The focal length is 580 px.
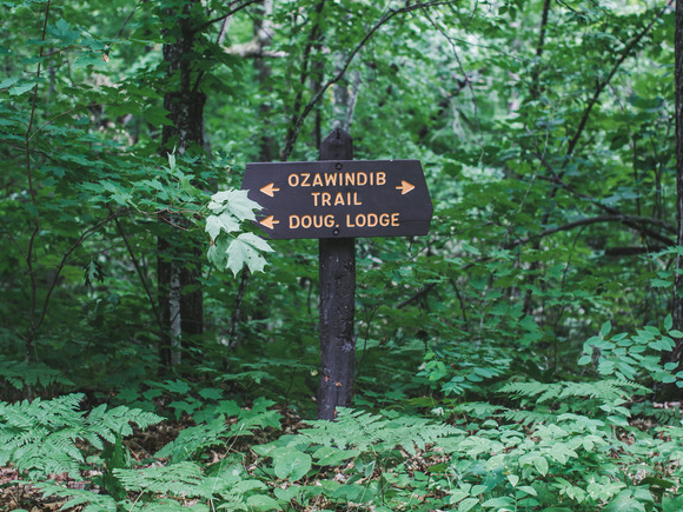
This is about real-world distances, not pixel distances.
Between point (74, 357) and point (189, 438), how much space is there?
1.81 m

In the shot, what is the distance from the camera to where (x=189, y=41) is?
4.49 m

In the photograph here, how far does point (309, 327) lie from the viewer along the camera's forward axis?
16.4ft

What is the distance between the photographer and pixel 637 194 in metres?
5.01

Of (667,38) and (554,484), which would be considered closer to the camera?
(554,484)

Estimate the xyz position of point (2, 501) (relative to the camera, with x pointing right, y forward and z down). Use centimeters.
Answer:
(-152, 262, 110)

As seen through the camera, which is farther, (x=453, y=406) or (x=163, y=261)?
(x=163, y=261)

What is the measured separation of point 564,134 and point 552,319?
2.23 m

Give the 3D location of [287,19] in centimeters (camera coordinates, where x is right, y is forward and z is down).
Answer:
(-52, 568, -232)

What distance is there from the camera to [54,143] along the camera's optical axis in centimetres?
362

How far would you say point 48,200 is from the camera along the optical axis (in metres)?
4.55

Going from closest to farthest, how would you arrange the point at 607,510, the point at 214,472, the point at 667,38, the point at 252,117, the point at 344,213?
the point at 607,510, the point at 214,472, the point at 344,213, the point at 667,38, the point at 252,117

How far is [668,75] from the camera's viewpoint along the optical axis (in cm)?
578

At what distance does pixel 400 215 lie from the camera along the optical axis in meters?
3.04

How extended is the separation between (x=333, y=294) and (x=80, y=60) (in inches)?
66.5

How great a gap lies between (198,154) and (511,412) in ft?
8.86

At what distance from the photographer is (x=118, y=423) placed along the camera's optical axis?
2579 mm

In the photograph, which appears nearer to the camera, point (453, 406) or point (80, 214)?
point (453, 406)

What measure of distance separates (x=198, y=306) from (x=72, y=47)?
107 inches

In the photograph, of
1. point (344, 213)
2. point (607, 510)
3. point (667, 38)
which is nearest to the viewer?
point (607, 510)

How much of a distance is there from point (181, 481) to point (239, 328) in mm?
2647

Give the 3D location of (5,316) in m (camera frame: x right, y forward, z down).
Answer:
(-2.83, 4.91, 0.50)

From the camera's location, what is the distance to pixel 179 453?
2655 mm
